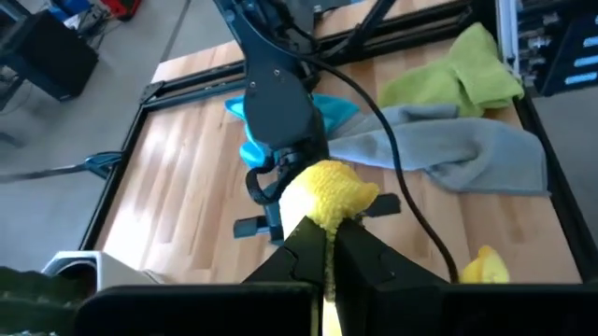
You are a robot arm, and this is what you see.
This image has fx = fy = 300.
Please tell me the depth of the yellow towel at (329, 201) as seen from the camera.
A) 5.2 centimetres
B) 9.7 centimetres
B)
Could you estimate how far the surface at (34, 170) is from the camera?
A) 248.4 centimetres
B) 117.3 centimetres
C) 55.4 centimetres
A)
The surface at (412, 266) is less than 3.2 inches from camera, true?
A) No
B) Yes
B)
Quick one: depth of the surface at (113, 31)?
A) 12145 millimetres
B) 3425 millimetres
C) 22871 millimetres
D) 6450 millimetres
B)
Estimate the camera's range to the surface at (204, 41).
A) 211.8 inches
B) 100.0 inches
B)
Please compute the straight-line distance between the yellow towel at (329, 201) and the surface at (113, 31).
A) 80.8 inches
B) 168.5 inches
B)
